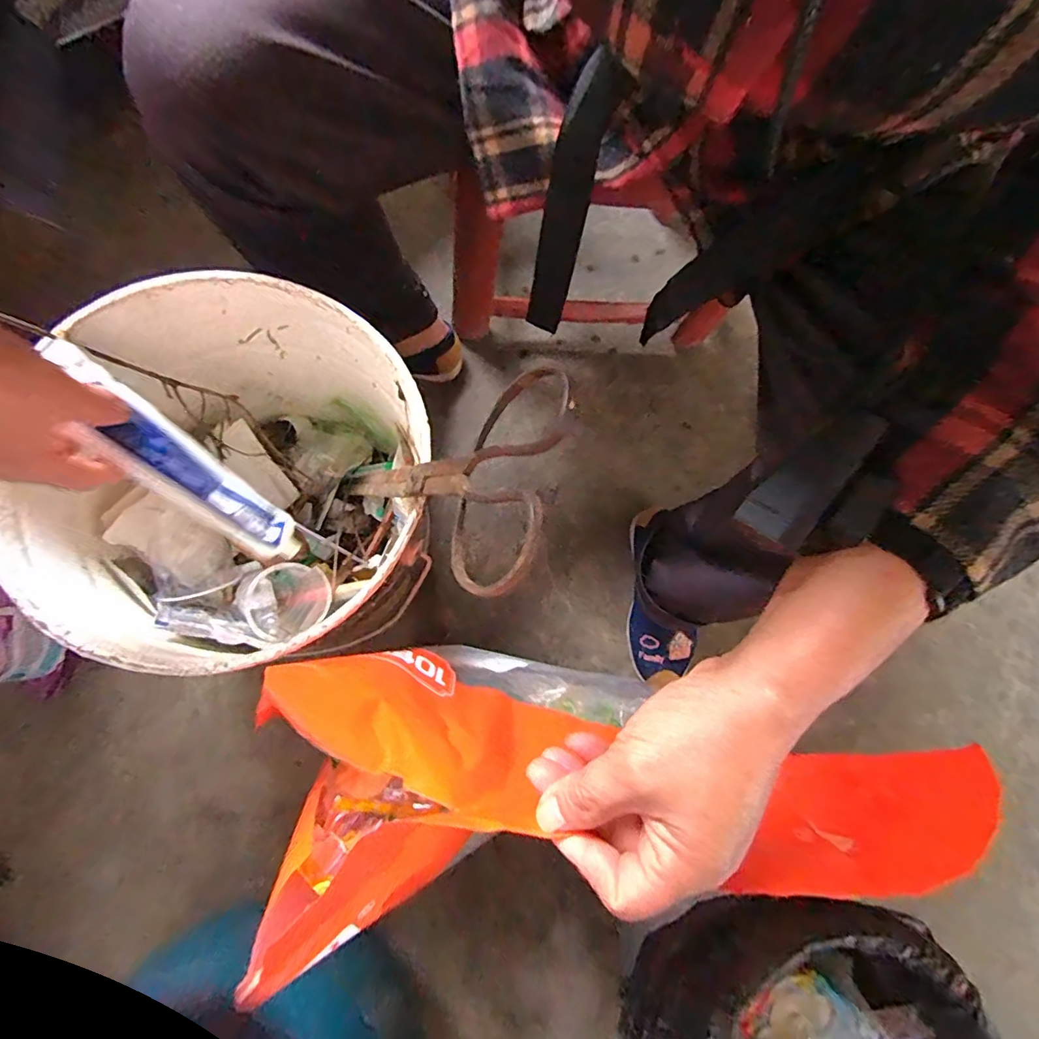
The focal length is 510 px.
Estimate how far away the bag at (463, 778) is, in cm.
34.6
